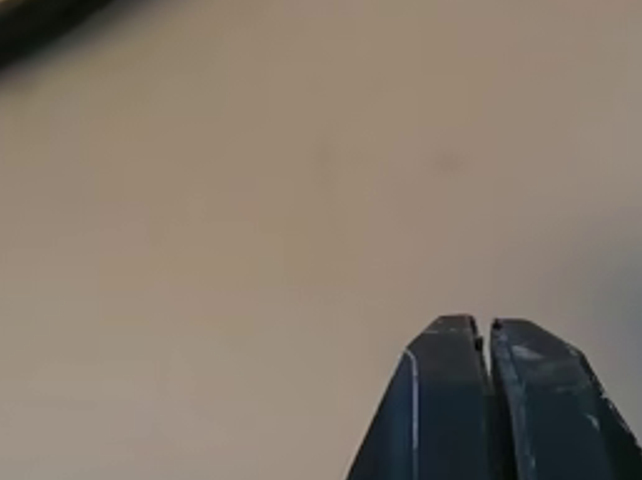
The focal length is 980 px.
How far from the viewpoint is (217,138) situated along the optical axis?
0.17 metres

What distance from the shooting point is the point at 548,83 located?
0.15m

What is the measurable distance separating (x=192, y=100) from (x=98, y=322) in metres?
0.04

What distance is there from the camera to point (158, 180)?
17.1 cm

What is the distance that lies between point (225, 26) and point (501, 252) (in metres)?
0.06

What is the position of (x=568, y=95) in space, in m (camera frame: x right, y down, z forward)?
(0.039, -0.022, 0.151)

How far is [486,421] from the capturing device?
3.75 inches

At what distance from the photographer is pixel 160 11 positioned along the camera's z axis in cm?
16.7

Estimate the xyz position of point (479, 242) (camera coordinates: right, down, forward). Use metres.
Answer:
(0.026, 0.000, 0.158)

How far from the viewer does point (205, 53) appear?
0.545 ft

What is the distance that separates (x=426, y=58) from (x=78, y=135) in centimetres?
6.2

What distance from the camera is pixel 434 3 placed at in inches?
6.10

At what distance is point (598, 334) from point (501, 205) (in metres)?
0.03

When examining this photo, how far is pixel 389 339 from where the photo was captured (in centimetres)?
16.3

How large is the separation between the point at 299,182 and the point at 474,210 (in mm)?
29

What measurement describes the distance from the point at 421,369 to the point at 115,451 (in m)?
0.10

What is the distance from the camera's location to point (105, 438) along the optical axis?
0.592 feet

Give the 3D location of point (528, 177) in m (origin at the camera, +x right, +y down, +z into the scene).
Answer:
(0.033, -0.010, 0.154)
